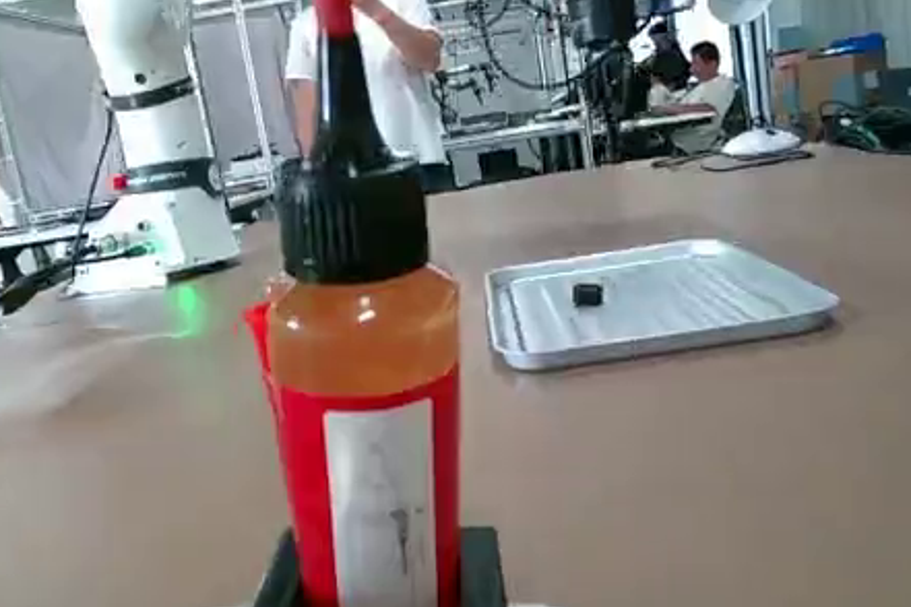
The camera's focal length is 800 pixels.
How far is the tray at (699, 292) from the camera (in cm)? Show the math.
Real size ≈ 20.2 cm
Edge pixels: (488, 323), (801, 278)
Apparent size = √((801 - 488)² + (323 - 278)²) = 316 px
Depth = focal length × real size / apparent size = 800 × 20.2 / 316 = 51.1 cm
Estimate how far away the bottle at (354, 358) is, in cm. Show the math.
Real size ≈ 2.8 cm
Edge pixels: (269, 359), (457, 357)
Apparent size = √((457 - 269)² + (359 - 357)²) = 188 px
Depth = focal length × real size / apparent size = 800 × 2.8 / 188 = 11.9 cm
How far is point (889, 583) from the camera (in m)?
0.222
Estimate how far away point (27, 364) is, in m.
0.684
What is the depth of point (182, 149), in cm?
103.9
